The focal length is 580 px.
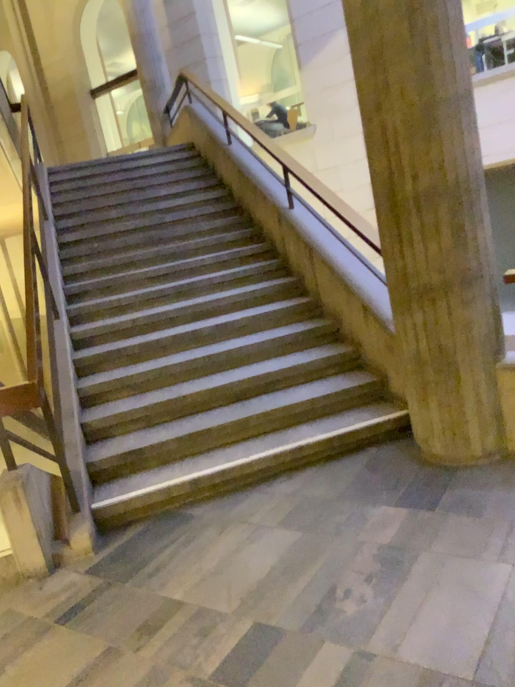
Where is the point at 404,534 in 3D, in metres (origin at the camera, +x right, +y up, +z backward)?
(0.64, -0.83, -2.55)

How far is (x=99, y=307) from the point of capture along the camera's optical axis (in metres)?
4.79

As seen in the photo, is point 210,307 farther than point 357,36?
Yes

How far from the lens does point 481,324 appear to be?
9.63 ft

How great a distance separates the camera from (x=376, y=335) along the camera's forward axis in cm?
382

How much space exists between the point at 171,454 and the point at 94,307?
1.73 metres

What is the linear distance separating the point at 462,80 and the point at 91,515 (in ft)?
9.46

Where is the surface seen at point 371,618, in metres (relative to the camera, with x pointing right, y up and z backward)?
(0.40, -0.98, -2.09)

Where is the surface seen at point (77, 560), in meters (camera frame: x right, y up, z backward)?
(-0.89, -1.07, -2.90)

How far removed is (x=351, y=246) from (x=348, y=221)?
26cm

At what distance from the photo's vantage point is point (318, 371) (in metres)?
4.11

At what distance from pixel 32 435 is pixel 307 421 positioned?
64.4 inches

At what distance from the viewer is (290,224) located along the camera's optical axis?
495 cm

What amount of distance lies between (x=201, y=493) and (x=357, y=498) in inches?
35.7

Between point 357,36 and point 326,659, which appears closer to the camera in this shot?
point 326,659

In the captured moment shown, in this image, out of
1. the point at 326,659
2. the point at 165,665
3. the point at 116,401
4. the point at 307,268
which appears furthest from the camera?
the point at 307,268

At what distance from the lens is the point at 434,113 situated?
272cm

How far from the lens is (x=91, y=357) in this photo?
4.26 metres

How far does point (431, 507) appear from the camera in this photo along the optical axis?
2724mm

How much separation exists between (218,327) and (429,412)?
1.96 m

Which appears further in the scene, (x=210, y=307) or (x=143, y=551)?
(x=210, y=307)

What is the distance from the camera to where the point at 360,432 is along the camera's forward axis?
3.55m

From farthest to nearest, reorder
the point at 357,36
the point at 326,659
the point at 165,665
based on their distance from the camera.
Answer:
the point at 357,36
the point at 165,665
the point at 326,659
